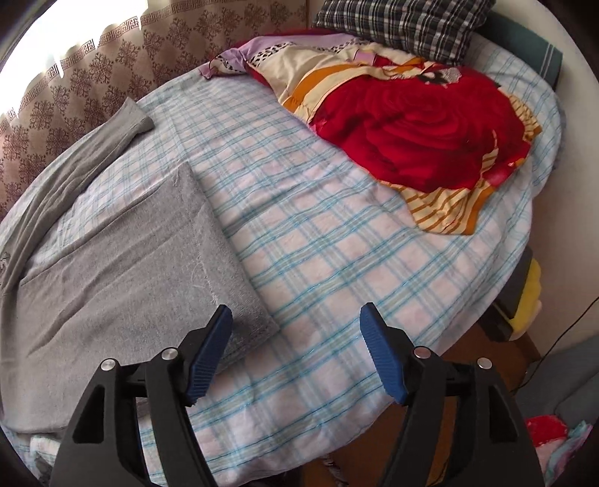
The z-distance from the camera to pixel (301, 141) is 261 millimeters.
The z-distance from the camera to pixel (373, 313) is 103 millimeters.
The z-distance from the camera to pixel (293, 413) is 110 millimeters.
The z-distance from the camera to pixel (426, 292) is 138 millimeters.
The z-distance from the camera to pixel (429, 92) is 185 millimeters.
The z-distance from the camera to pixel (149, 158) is 285 millimeters.
